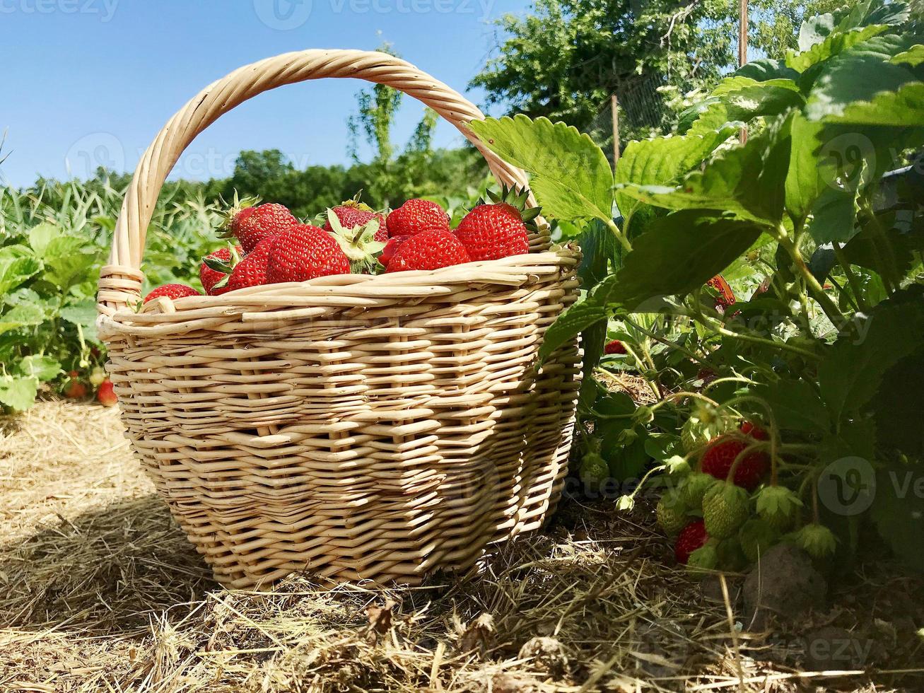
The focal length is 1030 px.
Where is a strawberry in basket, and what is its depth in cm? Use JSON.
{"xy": [428, 252], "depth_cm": 54.1}
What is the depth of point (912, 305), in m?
0.456
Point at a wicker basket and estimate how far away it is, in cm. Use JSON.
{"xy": [343, 382], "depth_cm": 49.8}
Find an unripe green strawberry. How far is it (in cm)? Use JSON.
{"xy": [724, 509], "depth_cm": 47.7}
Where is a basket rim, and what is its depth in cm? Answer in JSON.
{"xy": [345, 291], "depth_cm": 48.4}
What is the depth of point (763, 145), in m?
0.419
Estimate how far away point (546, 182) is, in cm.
54.6
